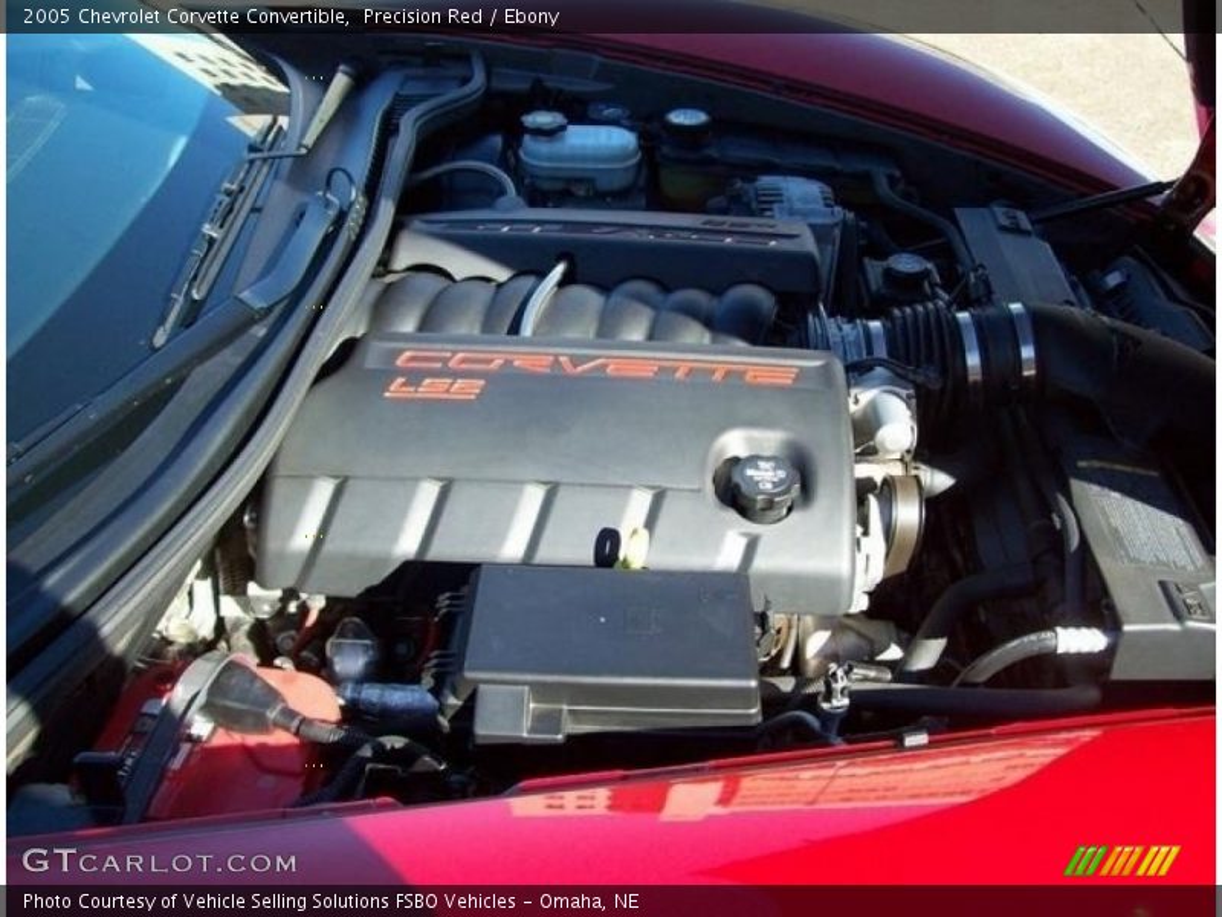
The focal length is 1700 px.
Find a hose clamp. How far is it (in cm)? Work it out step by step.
Position in the image: (1024, 341)
Endpoints: (1018, 303), (1031, 385)
Span in the image = √((1031 - 1018)² + (385 - 303)²) = 83 px
Real span ≈ 7.9 cm
Depth = focal length × real span / span in the image = 1700 × 7.9 / 83 = 161.8 cm
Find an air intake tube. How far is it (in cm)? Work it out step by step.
Position in the image: (1034, 364)
Endpoints: (811, 330), (1212, 388)
Span in the image = √((1212 - 811)² + (388 - 330)²) = 405 px
Real span ≈ 38.2 cm
Depth = focal length × real span / span in the image = 1700 × 38.2 / 405 = 160.3 cm
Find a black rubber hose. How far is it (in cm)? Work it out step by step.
Position in the image: (975, 700)
Endpoints: (853, 697), (1097, 700)
Span in the image = √((1097 - 853)² + (700 - 697)²) = 244 px
Real span ≈ 20.3 cm
Depth = focal length × real span / span in the image = 1700 × 20.3 / 244 = 141.4 cm
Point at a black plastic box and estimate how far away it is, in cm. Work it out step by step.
Position in the image: (604, 651)
Endpoints: (460, 654), (753, 648)
Span in the image = √((753 - 460)² + (654 - 648)²) = 293 px
Real span ≈ 23.3 cm
Depth = focal length × real span / span in the image = 1700 × 23.3 / 293 = 135.2 cm
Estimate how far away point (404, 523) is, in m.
1.489
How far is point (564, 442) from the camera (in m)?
1.510
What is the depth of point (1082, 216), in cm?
203.3
